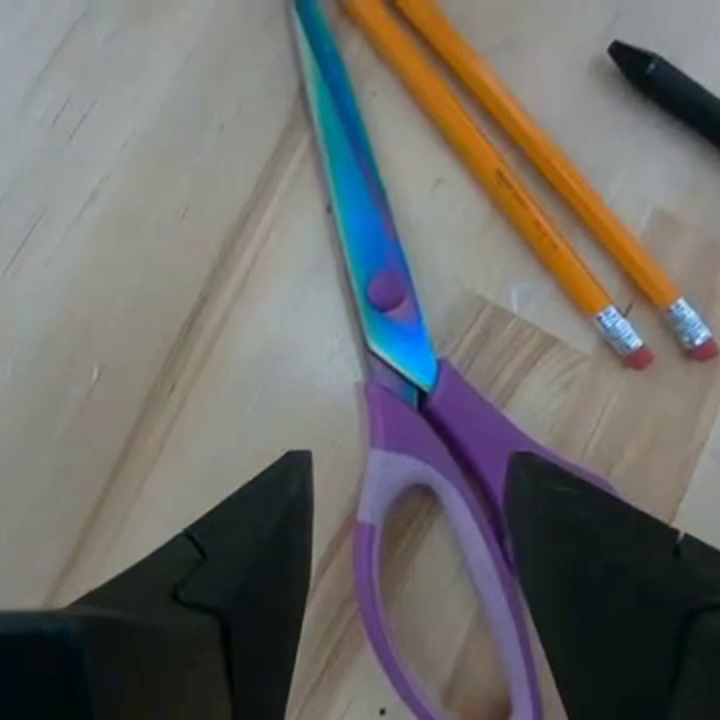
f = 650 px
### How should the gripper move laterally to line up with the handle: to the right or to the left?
Right

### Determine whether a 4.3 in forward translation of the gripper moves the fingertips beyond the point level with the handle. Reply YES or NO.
YES

